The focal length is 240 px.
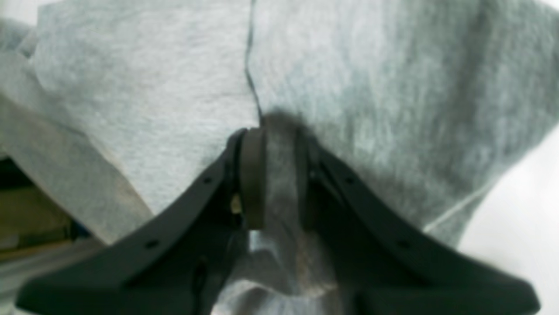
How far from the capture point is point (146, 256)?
52 millimetres

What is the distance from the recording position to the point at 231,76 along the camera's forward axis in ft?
0.414

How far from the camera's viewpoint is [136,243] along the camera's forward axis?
5.6 cm

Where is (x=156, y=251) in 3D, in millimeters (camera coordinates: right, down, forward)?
(-28, 21, 54)

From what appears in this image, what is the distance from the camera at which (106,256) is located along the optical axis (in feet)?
0.169

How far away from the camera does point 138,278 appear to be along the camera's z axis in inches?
1.86

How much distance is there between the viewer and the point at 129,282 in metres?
0.046

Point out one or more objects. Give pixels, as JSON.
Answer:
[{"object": "T-shirt", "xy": [152, 87]}]

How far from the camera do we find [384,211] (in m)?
0.067

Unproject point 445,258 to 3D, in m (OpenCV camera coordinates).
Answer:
(0.036, 0.022, 0.052)

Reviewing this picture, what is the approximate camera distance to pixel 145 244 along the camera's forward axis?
2.18 inches
